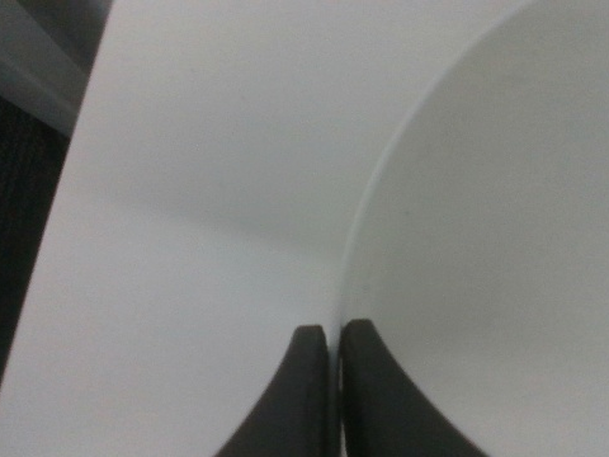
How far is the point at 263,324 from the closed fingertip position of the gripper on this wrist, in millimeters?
29

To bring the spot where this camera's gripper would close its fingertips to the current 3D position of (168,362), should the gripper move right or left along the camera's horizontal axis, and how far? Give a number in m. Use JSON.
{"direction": "left", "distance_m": 0.041}

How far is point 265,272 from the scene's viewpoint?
140 mm

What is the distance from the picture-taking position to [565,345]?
0.14 metres

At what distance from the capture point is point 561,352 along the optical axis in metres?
0.14

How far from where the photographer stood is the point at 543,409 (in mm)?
142

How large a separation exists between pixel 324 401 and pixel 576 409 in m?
0.09

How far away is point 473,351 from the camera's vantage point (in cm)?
14.2

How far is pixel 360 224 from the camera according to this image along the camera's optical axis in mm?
143

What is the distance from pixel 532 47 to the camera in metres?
0.14

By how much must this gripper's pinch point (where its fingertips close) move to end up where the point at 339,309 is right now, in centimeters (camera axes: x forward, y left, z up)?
(2.2, 0.0, 0.9)

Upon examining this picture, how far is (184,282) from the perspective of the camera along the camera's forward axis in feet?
0.46

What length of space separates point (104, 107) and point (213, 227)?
0.04 meters

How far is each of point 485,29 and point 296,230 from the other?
0.07m

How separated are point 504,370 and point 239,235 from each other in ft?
0.24

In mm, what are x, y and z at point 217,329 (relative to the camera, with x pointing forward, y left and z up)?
(140, 21, -24)

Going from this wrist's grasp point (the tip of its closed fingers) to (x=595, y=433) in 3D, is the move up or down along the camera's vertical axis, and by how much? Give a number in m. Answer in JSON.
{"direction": "down", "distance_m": 0.023}

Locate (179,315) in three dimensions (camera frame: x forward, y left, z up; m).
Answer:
(0.140, 0.030, -0.021)

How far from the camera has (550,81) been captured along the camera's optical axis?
14.4cm

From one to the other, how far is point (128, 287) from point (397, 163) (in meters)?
0.07

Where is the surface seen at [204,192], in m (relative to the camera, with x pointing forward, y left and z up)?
(0.142, 0.024, 0.009)

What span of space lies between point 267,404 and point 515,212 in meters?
0.09
